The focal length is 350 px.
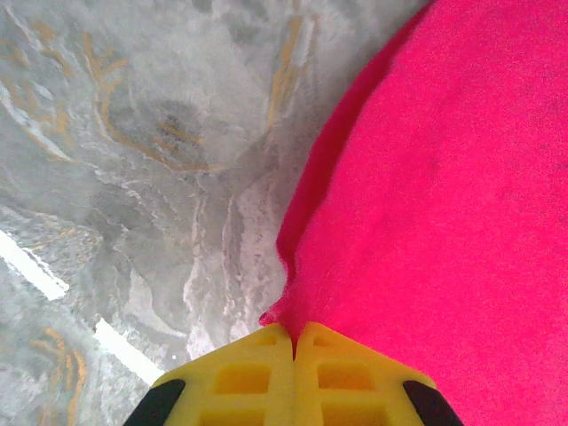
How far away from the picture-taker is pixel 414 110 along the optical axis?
0.580 feet

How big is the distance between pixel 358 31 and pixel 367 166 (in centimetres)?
6.2

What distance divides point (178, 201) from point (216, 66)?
0.054 m

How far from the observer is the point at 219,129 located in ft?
0.454

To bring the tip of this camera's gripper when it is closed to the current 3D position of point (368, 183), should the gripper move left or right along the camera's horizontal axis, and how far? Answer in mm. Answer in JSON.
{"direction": "right", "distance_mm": 40}

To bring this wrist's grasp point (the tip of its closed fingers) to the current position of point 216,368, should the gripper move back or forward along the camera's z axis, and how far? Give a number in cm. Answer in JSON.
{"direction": "back", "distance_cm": 2.4}

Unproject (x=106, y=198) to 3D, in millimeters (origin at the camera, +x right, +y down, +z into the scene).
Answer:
(-68, -6, 130)

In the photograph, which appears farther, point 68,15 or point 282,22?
point 282,22

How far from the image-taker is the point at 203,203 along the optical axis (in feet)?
0.468

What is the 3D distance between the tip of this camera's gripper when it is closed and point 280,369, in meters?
0.026

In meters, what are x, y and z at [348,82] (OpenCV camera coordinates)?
(0.026, -0.058, 0.152)

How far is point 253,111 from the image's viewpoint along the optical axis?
141 mm

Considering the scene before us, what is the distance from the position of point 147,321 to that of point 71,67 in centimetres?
10.0

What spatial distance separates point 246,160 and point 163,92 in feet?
0.131

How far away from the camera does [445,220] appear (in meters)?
0.198

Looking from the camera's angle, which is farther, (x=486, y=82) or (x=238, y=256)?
(x=486, y=82)

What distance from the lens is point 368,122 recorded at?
16.9 cm

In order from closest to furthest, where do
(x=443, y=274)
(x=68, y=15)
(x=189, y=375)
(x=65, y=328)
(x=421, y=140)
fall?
(x=189, y=375), (x=68, y=15), (x=65, y=328), (x=421, y=140), (x=443, y=274)

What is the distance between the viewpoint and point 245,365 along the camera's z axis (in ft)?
0.232

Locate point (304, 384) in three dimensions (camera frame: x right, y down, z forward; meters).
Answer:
(0.003, 0.031, 0.062)

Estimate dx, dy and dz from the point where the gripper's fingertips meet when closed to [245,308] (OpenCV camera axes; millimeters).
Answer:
(-21, 8, 66)

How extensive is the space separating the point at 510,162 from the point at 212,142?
0.172 metres

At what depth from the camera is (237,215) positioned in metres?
0.149

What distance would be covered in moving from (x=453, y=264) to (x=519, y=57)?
12.0 centimetres

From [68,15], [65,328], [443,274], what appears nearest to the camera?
[68,15]

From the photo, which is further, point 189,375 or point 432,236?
point 432,236

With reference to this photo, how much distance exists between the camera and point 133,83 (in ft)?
0.410
